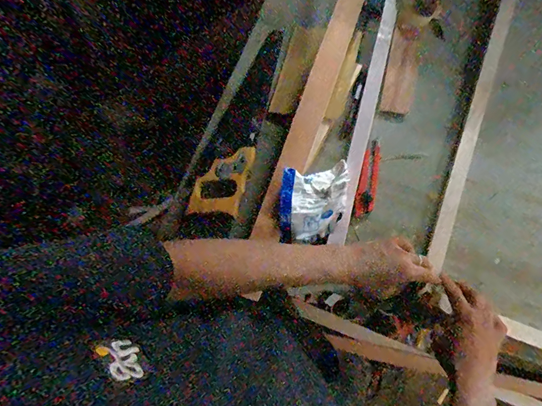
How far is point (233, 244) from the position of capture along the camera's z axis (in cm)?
44.4

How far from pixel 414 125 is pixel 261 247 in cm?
38.3

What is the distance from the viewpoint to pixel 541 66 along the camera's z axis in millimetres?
614

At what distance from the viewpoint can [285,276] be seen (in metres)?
0.443

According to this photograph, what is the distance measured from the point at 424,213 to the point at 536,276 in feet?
0.695

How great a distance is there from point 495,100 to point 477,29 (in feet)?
0.518

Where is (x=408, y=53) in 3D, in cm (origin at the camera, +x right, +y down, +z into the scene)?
(27.5, -29.8, 65.9)

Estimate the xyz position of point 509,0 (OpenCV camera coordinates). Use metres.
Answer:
(0.472, -0.401, 0.624)

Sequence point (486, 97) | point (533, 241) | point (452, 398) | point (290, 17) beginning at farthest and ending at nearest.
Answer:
point (290, 17) → point (486, 97) → point (533, 241) → point (452, 398)

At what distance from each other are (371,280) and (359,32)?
1.553 feet

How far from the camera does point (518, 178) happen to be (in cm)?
56.7

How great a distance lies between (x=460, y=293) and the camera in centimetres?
49.4

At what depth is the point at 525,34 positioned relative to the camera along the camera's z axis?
624 mm

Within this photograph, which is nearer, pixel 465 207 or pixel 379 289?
pixel 379 289

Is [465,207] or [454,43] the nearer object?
[465,207]

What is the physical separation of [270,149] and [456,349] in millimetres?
441

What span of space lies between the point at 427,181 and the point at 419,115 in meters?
0.134

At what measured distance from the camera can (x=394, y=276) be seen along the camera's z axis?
474mm

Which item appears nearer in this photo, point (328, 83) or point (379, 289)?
point (379, 289)

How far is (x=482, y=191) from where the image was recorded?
0.565m

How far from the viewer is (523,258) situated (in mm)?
538

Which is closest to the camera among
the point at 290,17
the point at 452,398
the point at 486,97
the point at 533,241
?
the point at 452,398

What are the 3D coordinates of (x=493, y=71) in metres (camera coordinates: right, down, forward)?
(0.428, -0.253, 0.613)
